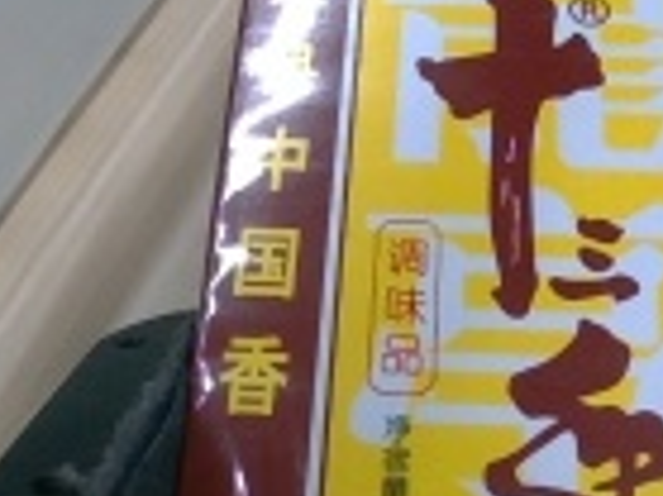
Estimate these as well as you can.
### Quick one: depth of the spot at pixel x=274, y=479?
84 millimeters

### How much more distant than the spot at pixel x=107, y=455 is the spot at pixel x=364, y=183?
22 millimeters

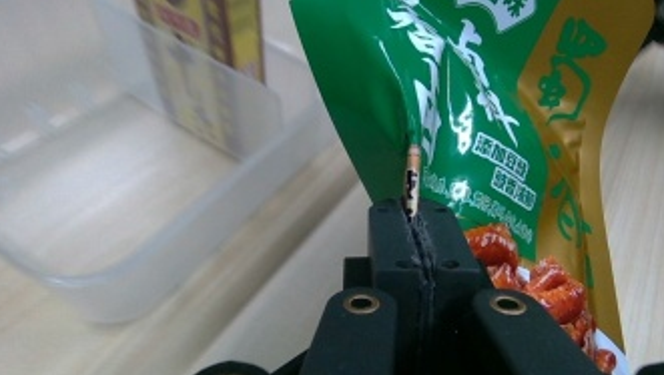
### Quick one: depth of the spot at pixel x=147, y=183?
240 millimeters

### How much more distant than the spot at pixel x=488, y=3 is the spot at pixel x=251, y=265?
75 millimeters

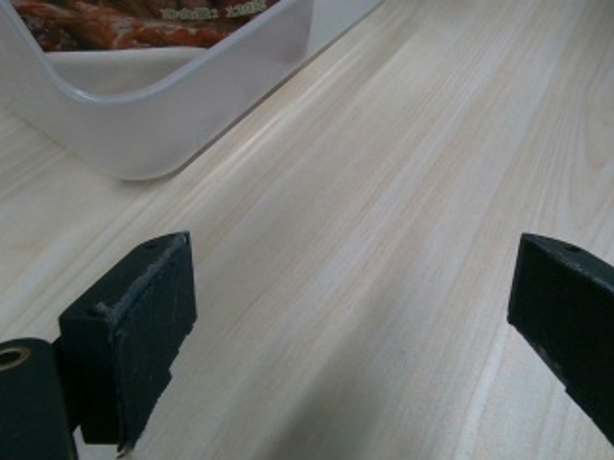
### Quick one: depth of the spot at pixel x=394, y=96?
214 millimeters

### How much more distant than the spot at pixel x=568, y=365 is the spot at pixel x=373, y=391?
61 millimeters

